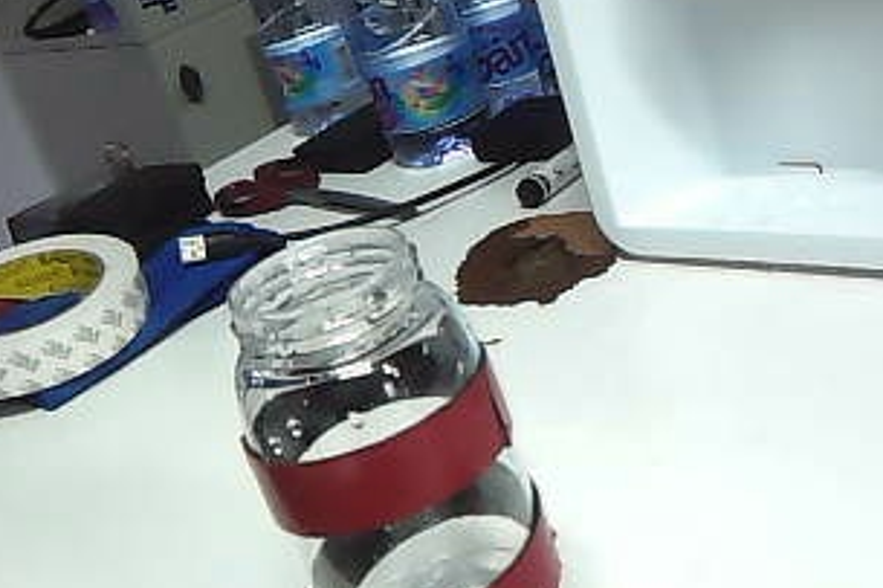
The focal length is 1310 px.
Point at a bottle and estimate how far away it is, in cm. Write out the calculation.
Pixel: (406, 30)
Endpoints: (356, 34), (447, 2)
Size in the image = sqrt((447 - 356)^2 + (34 - 2)^2) = 96 px
Actual size ≈ 5.4 cm
Distance from the camera = focal length * actual size / size in the image = 1310 * 5.4 / 96 = 73.7 cm
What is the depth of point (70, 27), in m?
2.477
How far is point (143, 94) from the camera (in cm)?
228.2
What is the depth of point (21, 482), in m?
0.565
